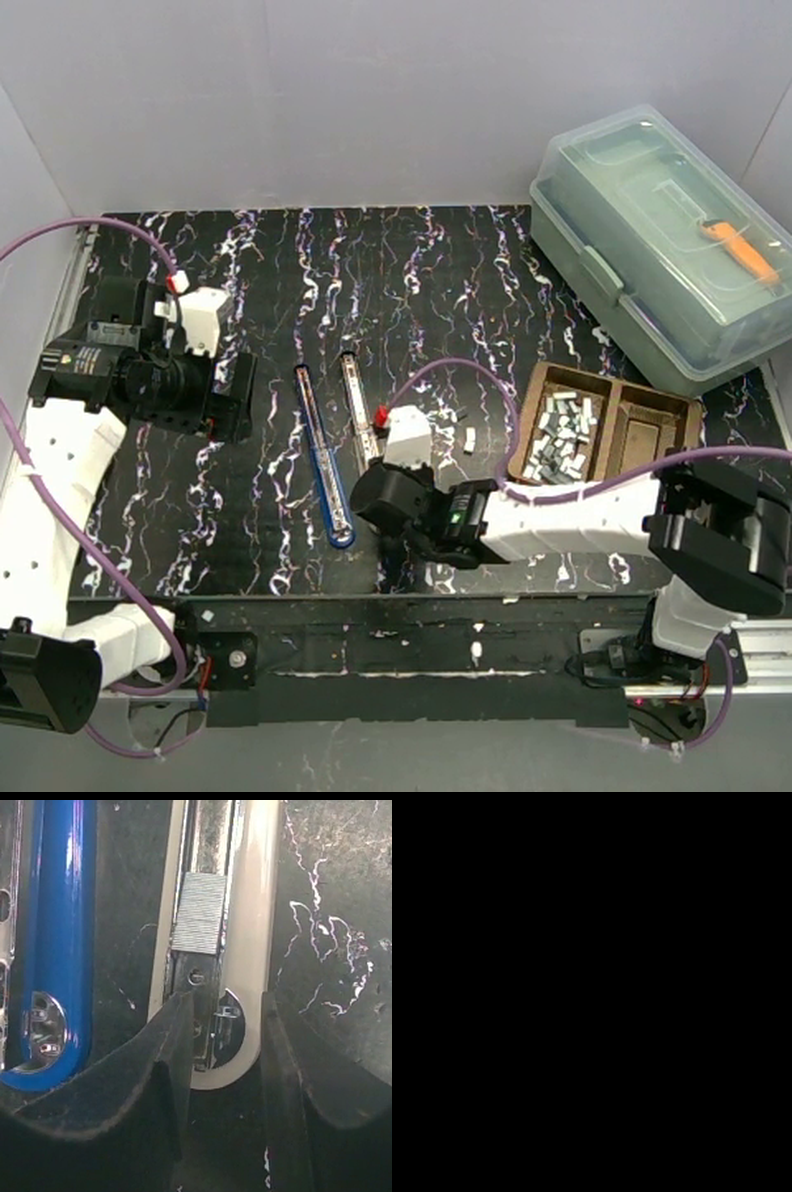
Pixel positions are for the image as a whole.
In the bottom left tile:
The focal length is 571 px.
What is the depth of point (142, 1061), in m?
0.096
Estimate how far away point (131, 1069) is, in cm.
9.3
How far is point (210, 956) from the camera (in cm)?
16.0
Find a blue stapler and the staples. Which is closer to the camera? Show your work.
Blue stapler: pixel (59, 839), depth ≈ 18.0 cm
Staples: pixel (199, 917), depth ≈ 15.9 cm
Depths: 15.9 < 18.0
Answer: staples
